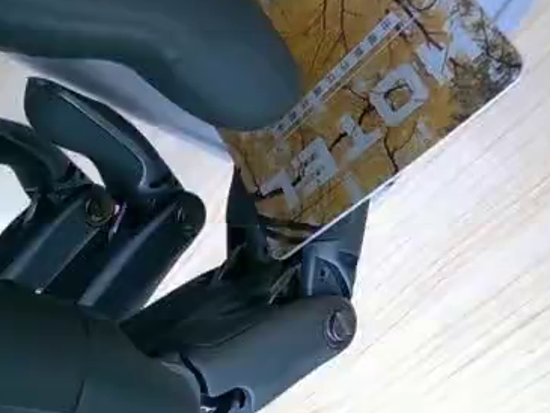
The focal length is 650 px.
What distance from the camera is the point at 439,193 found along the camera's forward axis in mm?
198

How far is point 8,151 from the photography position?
0.161 meters

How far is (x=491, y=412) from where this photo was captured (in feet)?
0.911

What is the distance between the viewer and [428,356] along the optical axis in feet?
0.824

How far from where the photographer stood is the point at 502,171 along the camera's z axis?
0.192m

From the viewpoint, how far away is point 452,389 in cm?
26.6

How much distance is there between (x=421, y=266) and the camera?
0.718 feet

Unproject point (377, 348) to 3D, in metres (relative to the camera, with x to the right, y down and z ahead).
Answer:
(0.039, 0.054, 0.248)

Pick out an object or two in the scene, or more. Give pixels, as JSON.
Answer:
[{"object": "card", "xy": [360, 70]}]

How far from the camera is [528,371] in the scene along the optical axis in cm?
25.8

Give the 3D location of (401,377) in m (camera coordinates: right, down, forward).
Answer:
(0.051, 0.068, 0.261)
